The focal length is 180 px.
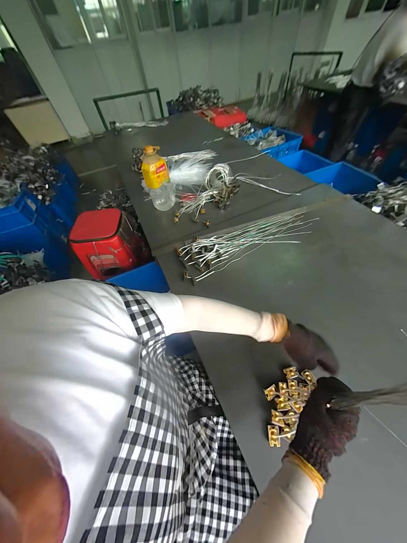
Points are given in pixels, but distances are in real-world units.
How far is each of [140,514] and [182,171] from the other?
129.8cm

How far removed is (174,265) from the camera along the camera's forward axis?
2.493 ft

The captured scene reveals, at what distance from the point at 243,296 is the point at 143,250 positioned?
0.95m

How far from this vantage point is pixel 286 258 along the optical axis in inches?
29.14

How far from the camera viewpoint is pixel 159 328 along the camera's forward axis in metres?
0.27

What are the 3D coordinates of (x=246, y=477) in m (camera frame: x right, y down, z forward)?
(0.105, 0.509, 0.447)

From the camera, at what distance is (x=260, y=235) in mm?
819

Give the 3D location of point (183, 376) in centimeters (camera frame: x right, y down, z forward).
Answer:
(-5.8, 30.2, 51.9)

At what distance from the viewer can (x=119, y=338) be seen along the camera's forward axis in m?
0.24

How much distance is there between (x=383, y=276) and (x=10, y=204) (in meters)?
2.47

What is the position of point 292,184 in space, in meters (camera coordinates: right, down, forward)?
(0.544, -0.530, 1.100)

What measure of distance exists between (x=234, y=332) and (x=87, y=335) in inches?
11.94

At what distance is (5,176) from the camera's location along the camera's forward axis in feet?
6.22

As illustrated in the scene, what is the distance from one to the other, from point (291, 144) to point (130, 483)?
2.35m

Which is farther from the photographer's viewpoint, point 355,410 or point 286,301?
point 286,301

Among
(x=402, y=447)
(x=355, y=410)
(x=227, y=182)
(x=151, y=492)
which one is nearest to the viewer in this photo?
(x=151, y=492)

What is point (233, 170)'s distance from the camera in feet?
3.82

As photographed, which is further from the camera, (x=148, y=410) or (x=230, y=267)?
(x=230, y=267)

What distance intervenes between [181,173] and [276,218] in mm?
662

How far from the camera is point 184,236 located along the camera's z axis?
86.9 cm

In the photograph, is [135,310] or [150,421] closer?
[150,421]

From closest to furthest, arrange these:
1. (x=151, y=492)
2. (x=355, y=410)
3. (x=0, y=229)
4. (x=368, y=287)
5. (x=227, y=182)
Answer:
(x=151, y=492) < (x=355, y=410) < (x=368, y=287) < (x=227, y=182) < (x=0, y=229)

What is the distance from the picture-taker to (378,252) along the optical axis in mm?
738
